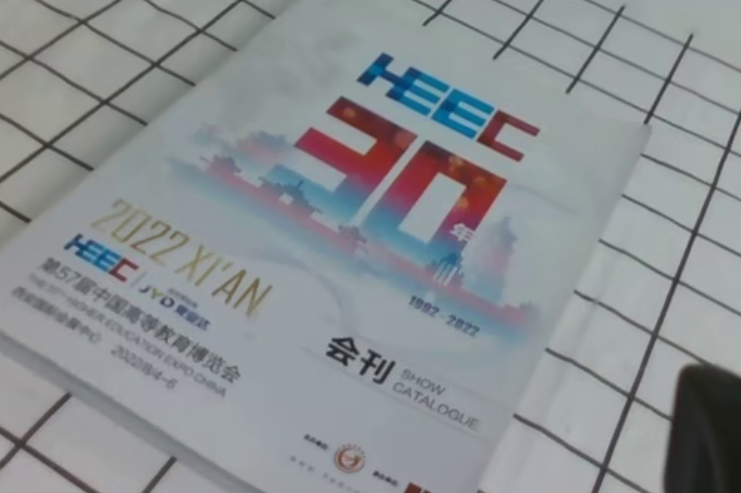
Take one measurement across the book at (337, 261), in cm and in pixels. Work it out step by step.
Actual span ~ 21.1 cm
Edges: (114, 152), (538, 360)
Span in pixels = sqrt((538 - 114)**2 + (360 - 152)**2) = 472 px
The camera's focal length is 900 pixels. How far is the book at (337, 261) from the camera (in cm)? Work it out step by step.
Depth = focal length * actual span / span in pixels = 900 * 21.1 / 472 = 40.2 cm
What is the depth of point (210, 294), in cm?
37.2
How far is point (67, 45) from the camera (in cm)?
47.0
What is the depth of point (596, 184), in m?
0.473
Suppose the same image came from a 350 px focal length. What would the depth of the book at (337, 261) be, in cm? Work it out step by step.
Depth = focal length * actual span / span in pixels = 350 * 21.1 / 472 = 15.6 cm
